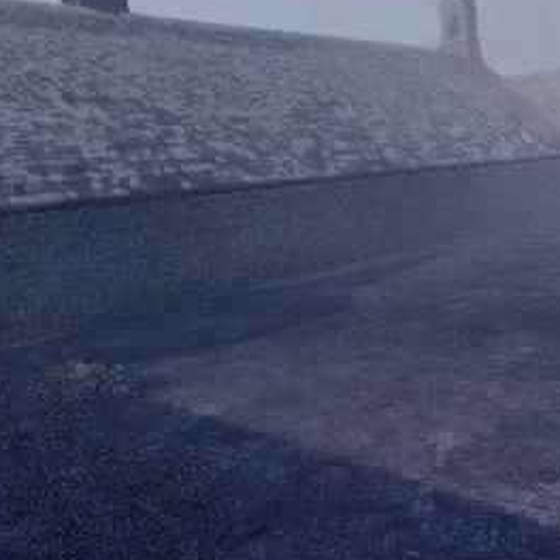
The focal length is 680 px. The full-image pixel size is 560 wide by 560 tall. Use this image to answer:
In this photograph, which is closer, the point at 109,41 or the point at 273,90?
the point at 109,41

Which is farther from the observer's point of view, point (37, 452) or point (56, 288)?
point (56, 288)

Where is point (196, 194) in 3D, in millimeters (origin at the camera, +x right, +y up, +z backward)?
(-2156, 2295, -17521)

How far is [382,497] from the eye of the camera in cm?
682

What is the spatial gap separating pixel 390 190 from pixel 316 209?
3.88m

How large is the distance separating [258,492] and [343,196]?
15650mm

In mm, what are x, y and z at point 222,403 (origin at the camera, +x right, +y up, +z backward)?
(-813, -1678, -9856)

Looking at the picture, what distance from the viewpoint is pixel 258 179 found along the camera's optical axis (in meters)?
19.1

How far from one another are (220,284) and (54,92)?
6797 millimetres

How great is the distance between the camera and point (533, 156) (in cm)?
3051

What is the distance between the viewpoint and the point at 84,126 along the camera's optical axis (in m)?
17.3

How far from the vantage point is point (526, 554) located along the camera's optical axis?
5.71 metres

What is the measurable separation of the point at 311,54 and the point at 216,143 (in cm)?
1092

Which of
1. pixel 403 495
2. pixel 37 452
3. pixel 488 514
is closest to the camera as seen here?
pixel 488 514

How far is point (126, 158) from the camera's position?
1711 cm

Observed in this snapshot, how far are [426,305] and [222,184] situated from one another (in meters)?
6.48

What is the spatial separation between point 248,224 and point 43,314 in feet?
20.6

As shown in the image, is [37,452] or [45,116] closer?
[37,452]

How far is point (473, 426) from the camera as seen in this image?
27.3 ft

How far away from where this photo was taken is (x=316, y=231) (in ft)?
68.9

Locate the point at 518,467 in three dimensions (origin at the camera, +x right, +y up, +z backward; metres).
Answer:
(2.44, -1.87, -7.20)

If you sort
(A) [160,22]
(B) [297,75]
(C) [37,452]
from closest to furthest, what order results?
(C) [37,452] < (A) [160,22] < (B) [297,75]

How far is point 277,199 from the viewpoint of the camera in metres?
19.8
